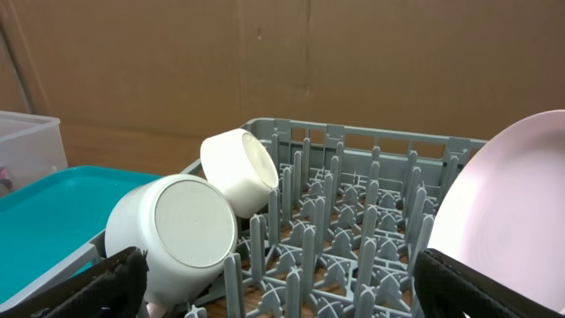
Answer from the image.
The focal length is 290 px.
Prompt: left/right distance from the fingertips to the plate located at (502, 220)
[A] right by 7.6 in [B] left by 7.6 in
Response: A

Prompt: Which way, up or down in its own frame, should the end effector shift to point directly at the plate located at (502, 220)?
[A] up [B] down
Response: B

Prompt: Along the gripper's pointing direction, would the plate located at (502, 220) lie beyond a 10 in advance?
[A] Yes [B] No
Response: B

